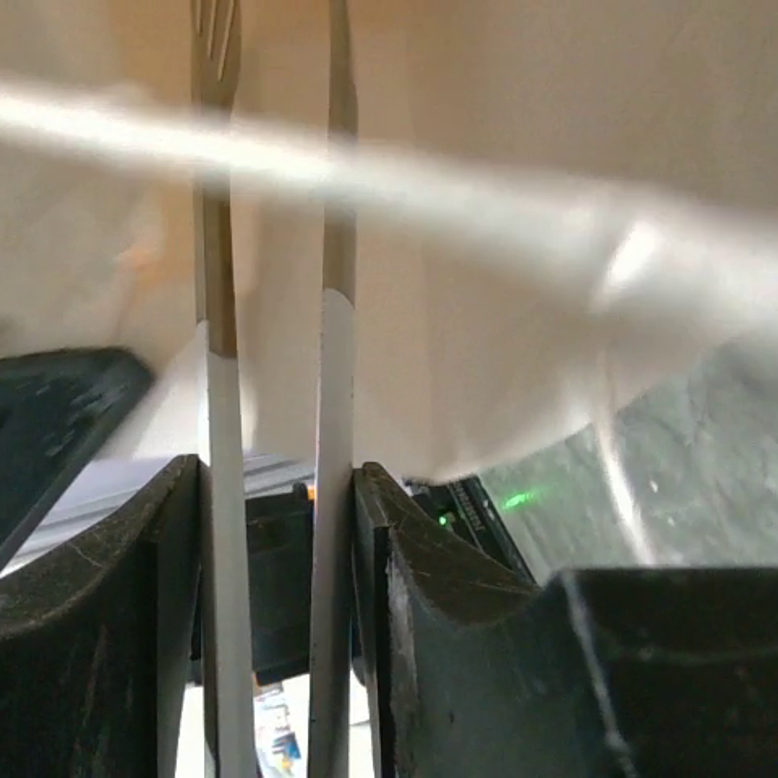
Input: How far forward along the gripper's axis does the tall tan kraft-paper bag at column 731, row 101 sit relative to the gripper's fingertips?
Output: approximately 6 cm
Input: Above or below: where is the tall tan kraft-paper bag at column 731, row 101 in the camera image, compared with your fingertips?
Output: above
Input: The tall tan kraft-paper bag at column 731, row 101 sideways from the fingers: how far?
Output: right 9 cm
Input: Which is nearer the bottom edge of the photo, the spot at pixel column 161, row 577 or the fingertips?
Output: the spot at pixel column 161, row 577
